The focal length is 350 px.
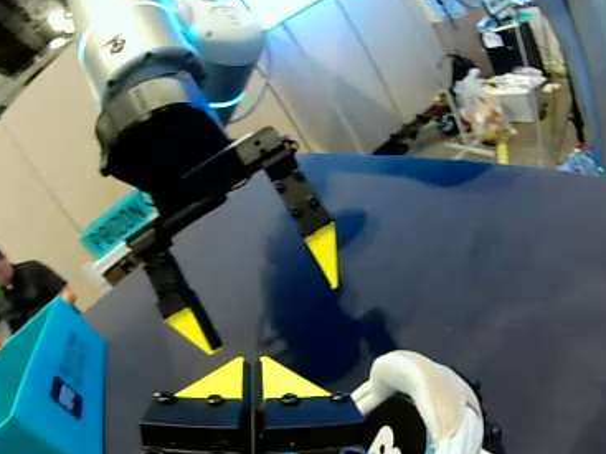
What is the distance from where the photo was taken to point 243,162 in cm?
22.0

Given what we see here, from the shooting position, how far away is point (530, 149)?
165.9 cm

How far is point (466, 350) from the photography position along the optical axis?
0.251m

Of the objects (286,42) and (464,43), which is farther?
(464,43)

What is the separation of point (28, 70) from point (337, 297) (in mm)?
6272

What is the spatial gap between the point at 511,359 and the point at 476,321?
2.07 inches

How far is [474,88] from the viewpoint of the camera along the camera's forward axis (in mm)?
2039

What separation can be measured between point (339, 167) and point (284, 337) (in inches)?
16.61

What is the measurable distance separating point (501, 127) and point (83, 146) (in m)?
2.624

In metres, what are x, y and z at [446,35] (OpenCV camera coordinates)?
(1.250, -1.567, 2.423)

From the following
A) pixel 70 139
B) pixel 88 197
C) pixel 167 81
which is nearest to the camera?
pixel 167 81

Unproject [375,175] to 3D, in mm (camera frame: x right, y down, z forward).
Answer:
(127, -87, 591)

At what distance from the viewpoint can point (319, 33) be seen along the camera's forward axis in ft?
6.853

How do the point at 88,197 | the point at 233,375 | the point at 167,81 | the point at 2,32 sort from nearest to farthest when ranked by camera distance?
the point at 233,375
the point at 167,81
the point at 88,197
the point at 2,32

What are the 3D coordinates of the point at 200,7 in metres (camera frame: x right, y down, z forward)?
(-0.104, -0.241, 0.315)

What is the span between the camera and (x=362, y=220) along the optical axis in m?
0.499

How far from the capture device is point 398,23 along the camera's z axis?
91.84 inches

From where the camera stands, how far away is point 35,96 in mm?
1647

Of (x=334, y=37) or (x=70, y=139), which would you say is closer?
(x=70, y=139)

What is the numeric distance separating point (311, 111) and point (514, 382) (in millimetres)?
2183

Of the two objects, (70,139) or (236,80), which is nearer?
(236,80)

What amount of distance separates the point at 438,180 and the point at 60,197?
2.302m

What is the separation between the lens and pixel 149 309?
2.047ft
